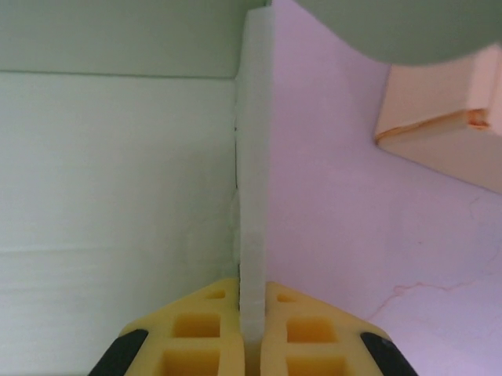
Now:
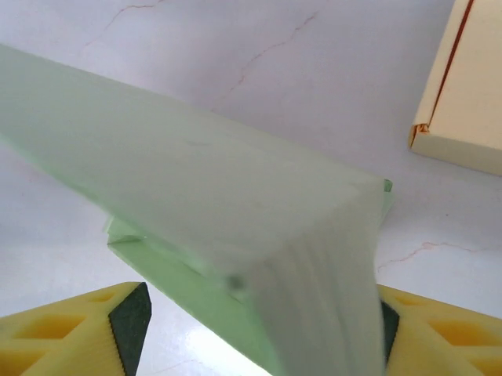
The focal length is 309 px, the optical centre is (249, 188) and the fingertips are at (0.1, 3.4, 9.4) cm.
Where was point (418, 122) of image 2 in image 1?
[475, 107]
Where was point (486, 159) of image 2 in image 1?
out of view
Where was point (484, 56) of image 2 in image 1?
out of view
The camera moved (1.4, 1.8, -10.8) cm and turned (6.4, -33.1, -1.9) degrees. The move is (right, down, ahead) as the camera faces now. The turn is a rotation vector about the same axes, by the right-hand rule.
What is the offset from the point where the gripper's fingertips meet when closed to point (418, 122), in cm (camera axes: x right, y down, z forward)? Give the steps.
Match in image 1: (475, 107)
Lens distortion: small
Without the rotation = (475, 107) rotated by (-6.4, 33.1, 1.9) degrees = (1041, 89)
Disparity in x = 1041 − 418 = 623 px
Pixels from centre = 1041 − 249 = 792 px
Depth = (focal length × move right − pixels from centre × move ahead) / disparity = (309 × 1.4 − 792 × (-10.8)) / 623 = (432.6 − (-8553.6)) / 623 = 8986.2 / 623 = 14.4 cm
Right of the camera = (x − centre x) × depth / focal length = (418 − 249) × 14.4 / 309 = 7.9 cm
Down from the camera = (y − centre y) × depth / focal length = (122 − 188) × 14.4 / 309 = -3.1 cm
From the fingertips = (right, down, depth) − fingertips = (7.9, -3.1, 14.4) − (0.1, 3.4, 9.4) = (7.8, -6.5, 5.0) cm
Would closing now pinch that exact spot? no
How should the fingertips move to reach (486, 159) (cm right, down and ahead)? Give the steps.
Match in image 1: out of view, so can't triangulate
Depth by eye ≈ 14.3 cm
Right of the camera = (x − centre x) × depth / focal length = (486 − 249) × 14.3 / 309 = 11.0 cm
Down from the camera = (y − centre y) × depth / focal length = (159 − 188) × 14.3 / 309 = -1.3 cm
From the fingertips = (right, down, depth) − fingertips = (11.0, -1.3, 14.3) − (0.1, 3.4, 9.4) = (10.9, -4.7, 4.9) cm
Would closing now pinch that exact spot? no
